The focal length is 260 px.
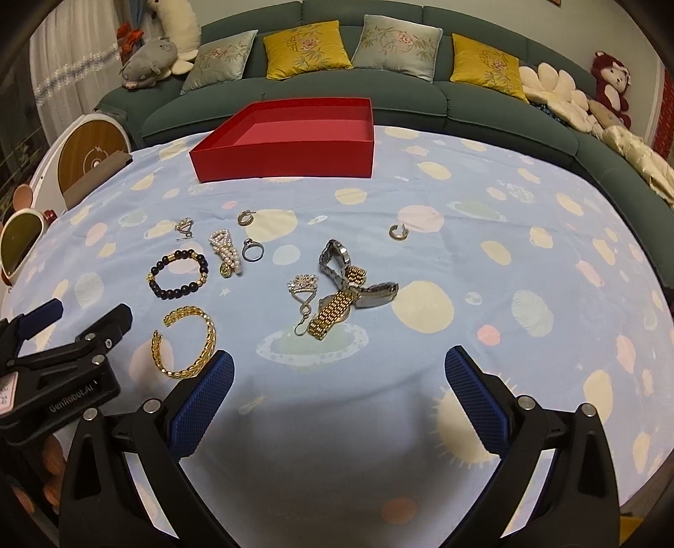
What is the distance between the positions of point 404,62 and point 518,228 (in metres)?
1.15

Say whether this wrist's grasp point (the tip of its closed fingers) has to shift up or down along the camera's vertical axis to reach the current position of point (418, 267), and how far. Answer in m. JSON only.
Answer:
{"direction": "up", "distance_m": 0.042}

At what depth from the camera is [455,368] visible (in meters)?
0.10

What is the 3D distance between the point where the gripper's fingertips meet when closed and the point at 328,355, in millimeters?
37

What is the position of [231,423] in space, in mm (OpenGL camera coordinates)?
(-65, -92, -131)

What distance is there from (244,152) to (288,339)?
231mm

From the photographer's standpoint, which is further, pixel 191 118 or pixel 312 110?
pixel 191 118

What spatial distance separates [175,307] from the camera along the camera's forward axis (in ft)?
0.61

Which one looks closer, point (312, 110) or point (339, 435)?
point (339, 435)

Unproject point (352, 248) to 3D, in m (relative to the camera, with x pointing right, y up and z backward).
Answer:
(0.013, 0.021, -0.221)

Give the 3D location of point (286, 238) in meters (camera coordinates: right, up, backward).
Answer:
(-0.046, 0.032, -0.231)

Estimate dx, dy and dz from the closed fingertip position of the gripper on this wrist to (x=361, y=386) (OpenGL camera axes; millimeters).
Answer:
(14, -33, -18)

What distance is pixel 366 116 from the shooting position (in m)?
0.43

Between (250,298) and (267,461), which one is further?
(250,298)

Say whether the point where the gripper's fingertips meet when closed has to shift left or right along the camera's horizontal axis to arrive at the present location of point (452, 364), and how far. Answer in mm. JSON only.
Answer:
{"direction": "right", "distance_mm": 51}

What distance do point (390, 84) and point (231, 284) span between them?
0.97 meters

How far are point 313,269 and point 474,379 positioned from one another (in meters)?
0.15

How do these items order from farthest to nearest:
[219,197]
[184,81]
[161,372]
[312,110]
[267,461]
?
[184,81], [312,110], [219,197], [161,372], [267,461]

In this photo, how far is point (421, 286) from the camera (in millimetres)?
193

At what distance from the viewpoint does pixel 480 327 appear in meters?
0.17

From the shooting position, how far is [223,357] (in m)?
0.10

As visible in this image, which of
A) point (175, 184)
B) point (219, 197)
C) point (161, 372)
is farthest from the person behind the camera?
point (175, 184)

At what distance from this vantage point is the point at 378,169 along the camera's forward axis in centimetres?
30.9

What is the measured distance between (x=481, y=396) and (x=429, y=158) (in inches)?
13.54

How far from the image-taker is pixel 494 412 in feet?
0.21

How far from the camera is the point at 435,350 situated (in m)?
0.16

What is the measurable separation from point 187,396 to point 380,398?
0.362 feet
